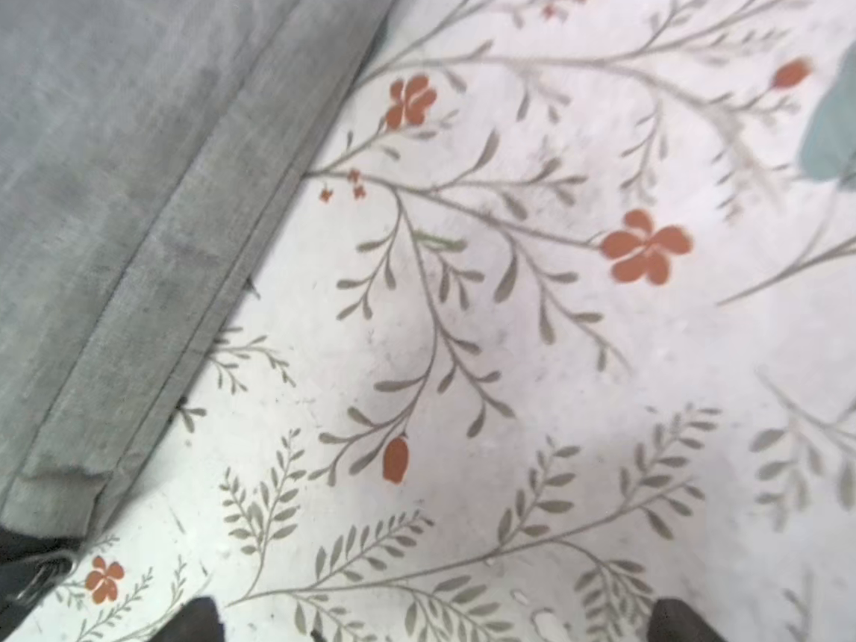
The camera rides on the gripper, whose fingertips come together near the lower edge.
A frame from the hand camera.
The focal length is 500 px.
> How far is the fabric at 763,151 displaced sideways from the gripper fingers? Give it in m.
Best guess: 0.075 m to the right.
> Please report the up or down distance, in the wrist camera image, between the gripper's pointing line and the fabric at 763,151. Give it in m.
The fabric at 763,151 is 0.074 m up.
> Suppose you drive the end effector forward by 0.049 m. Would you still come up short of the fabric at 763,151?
Yes
